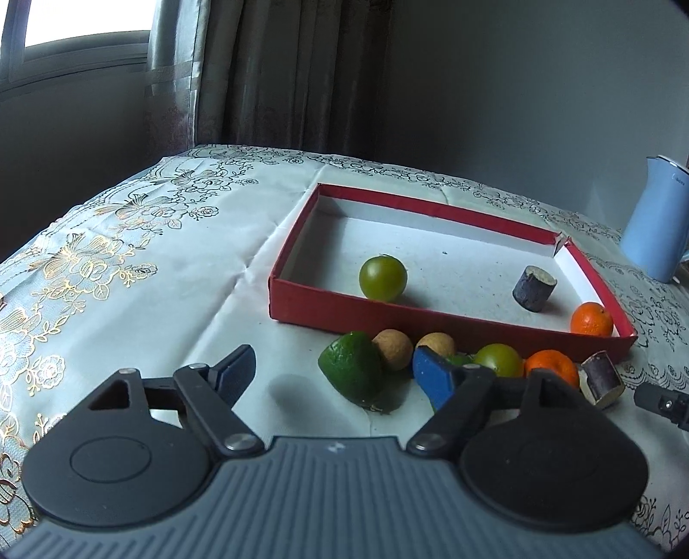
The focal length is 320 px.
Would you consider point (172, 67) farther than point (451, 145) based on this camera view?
No

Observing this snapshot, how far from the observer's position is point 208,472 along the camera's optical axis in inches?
1.94

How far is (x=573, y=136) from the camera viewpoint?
818mm

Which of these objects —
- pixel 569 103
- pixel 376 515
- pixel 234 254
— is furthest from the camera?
pixel 569 103

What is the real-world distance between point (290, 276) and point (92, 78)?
709 mm

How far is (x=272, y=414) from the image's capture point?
150 millimetres

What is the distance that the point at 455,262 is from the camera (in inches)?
11.67

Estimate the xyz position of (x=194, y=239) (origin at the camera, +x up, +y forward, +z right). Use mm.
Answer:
(31, 278, -131)

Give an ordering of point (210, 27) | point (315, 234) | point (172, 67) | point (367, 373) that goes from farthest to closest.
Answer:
point (172, 67) → point (210, 27) → point (315, 234) → point (367, 373)

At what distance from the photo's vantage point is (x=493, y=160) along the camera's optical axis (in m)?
1.03

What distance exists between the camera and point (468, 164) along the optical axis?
1.09 metres

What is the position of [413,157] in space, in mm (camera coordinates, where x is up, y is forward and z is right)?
(460, 1195, 308)

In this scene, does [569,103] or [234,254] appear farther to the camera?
[569,103]

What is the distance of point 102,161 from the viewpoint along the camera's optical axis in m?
0.57

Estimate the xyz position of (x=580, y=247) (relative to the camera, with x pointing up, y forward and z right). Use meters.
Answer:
(0.040, 0.404, 0.392)

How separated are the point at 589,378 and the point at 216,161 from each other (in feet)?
1.79

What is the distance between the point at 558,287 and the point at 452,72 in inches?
40.96

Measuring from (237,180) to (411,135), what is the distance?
94.9cm

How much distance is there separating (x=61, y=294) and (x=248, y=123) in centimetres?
59.3

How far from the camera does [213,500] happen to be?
42 millimetres

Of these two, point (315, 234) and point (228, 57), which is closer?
point (315, 234)

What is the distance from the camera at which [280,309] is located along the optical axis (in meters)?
0.20

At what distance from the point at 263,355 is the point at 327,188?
0.694ft
